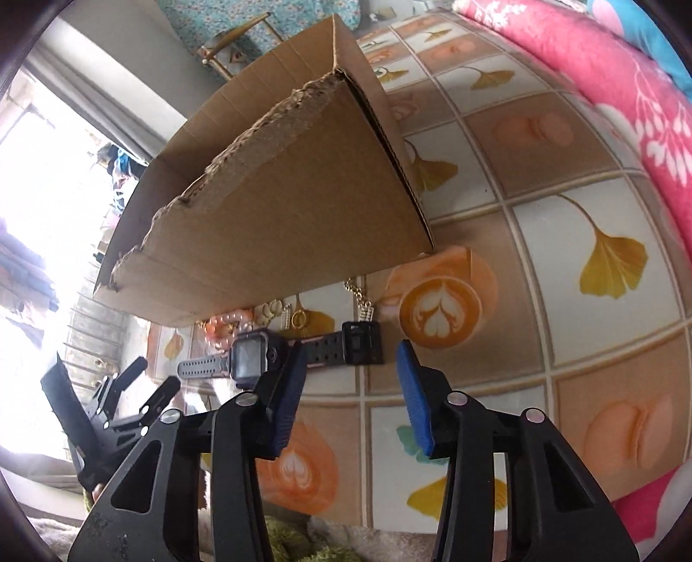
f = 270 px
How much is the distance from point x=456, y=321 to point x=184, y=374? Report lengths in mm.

Approximately 230 millimeters.

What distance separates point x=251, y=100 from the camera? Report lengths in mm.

Point x=251, y=100 sits about 224 millimeters away.

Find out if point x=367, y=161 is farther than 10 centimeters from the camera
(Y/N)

N.

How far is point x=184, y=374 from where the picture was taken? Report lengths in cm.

Close to 20.1 centimeters.

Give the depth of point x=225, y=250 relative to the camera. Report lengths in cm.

It's about 12.2 centimeters away.

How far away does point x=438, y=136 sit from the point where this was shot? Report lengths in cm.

16.0 centimeters from the camera.

